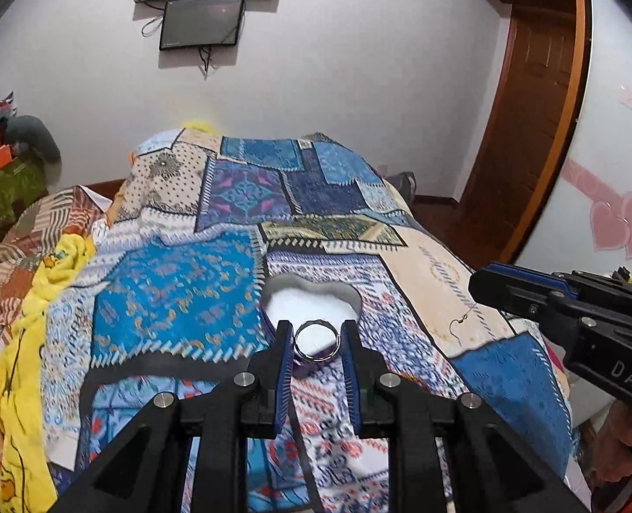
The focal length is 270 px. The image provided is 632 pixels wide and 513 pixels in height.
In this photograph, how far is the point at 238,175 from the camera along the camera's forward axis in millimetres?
624

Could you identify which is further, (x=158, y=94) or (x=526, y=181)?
(x=526, y=181)

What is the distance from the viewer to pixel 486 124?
5.417 feet

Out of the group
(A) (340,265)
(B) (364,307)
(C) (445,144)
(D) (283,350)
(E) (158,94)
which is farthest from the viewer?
(C) (445,144)

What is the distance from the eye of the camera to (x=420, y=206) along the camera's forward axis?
2024 mm

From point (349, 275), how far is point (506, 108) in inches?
82.72

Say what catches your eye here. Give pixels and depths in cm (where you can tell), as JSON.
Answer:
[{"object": "wooden door", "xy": [523, 111], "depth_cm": 127.2}, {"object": "heart-shaped box", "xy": [314, 297], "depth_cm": 27.4}, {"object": "silver ring", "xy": [317, 340]}, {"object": "yellow cloth", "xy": [34, 330]}, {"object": "thin hook wire", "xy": [459, 321]}, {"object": "patchwork bedspread", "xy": [178, 295], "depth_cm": 26.5}]

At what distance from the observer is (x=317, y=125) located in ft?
4.782

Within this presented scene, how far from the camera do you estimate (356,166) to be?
814 mm

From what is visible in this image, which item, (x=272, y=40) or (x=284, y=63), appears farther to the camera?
(x=284, y=63)

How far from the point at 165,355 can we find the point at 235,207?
403 mm

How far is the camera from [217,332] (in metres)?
0.250

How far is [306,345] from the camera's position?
0.226 meters

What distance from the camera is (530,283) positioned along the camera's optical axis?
95mm

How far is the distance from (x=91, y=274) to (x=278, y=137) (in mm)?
1336

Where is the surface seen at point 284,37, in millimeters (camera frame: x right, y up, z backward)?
(-169, 1156, -1055)

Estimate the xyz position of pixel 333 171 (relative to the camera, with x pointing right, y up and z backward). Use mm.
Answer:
(52, 253, -768)

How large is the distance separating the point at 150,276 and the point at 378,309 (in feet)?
0.910
